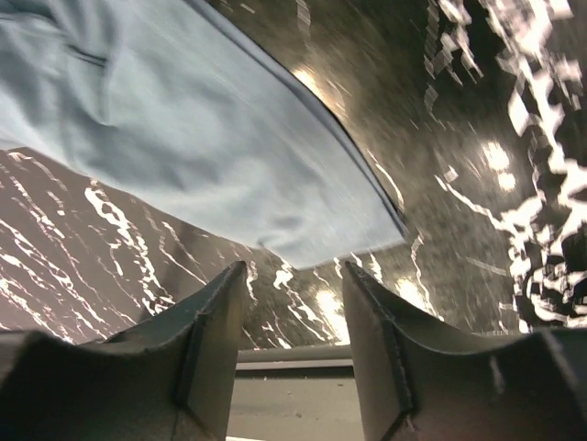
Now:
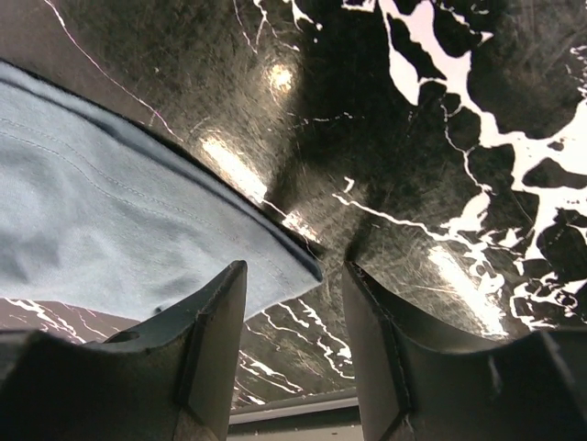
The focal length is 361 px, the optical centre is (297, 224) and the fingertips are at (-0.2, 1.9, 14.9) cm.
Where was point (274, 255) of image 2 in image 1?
[373, 213]
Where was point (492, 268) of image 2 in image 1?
[525, 255]
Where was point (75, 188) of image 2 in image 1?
[256, 130]
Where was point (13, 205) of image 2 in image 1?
[194, 131]
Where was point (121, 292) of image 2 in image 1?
[247, 215]
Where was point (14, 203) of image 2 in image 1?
[196, 130]
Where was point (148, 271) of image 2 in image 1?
[280, 201]
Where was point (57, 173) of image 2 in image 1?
[241, 116]
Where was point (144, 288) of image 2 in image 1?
[269, 215]
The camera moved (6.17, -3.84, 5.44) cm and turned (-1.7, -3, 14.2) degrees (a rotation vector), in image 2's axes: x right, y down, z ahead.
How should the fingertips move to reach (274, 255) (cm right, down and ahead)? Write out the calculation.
Match in image 1: (373, 213)
Lens distortion: small
Without the rotation = (373, 213) rotated by (1.7, 3, -14.2) degrees = (387, 181)
Parallax in x = 387 - 274 = 113 px
Pixels from centre = 387 - 297 = 90 px
Depth = (focal length × move right - pixels from centre × move ahead) / parallax = (361 × 6.17 - 90 × 5.44) / 113 = (2227.37 - 489.6) / 113 = 1737.77 / 113 = 15.4 cm
Right of the camera = (x - centre x) × depth / focal length = (274 - 297) × 15.4 / 361 = -1.0 cm
Down from the camera = (y - centre y) × depth / focal length = (255 - 224) × 15.4 / 361 = 1.3 cm
From the fingertips = (right, down, depth) - fingertips = (-1.0, 1.3, 15.4) - (-0.2, 1.9, 14.9) = (-0.8, -0.6, 0.5) cm
Would closing now pinch that exact spot? maybe
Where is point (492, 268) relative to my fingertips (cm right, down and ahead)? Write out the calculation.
Match in image 1: (525, 255)
Lens distortion: small
Without the rotation = (525, 255) rotated by (1.7, 3, -14.2) degrees = (552, 184)
Parallax in y = 184 - 268 = -84 px
Pixels from centre = 184 - 224 = -40 px
Depth = (focal length × move down - pixels from centre × move ahead) / parallax = (361 × (-3.84) - (-40) × 5.44) / (-84) = (-1386.24 - (-217.6)) / (-84) = -1168.64 / (-84) = 13.9 cm
Right of the camera = (x - centre x) × depth / focal length = (492 - 297) × 13.9 / 361 = 7.5 cm
Down from the camera = (y - centre y) × depth / focal length = (268 - 224) × 13.9 / 361 = 1.7 cm
From the fingertips = (right, down, depth) - fingertips = (7.5, 1.7, 13.9) - (-0.2, 1.9, 14.9) = (7.7, -0.2, -1.0) cm
Would closing now pinch that exact spot? no
